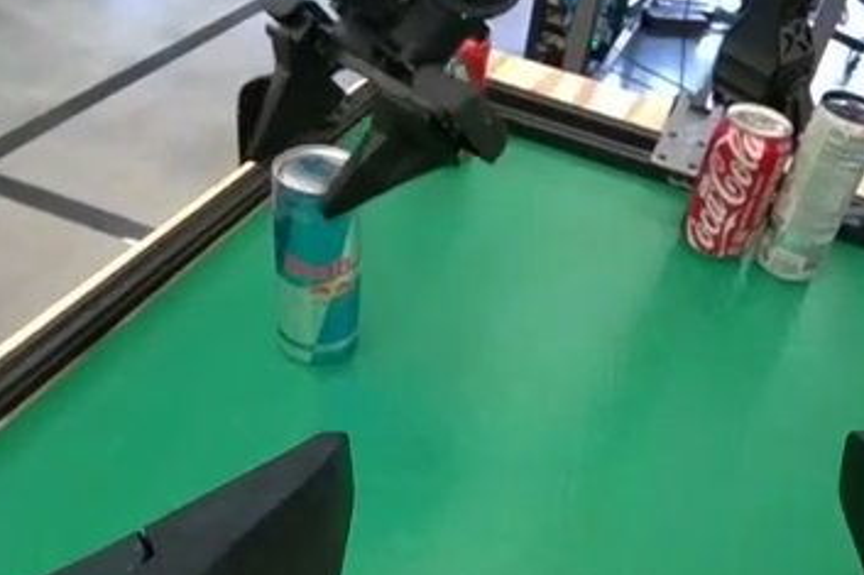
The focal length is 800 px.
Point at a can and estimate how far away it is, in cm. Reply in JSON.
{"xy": [316, 253], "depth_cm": 46.3}
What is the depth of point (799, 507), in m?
0.50
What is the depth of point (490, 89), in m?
0.85
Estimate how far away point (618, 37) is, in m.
2.80
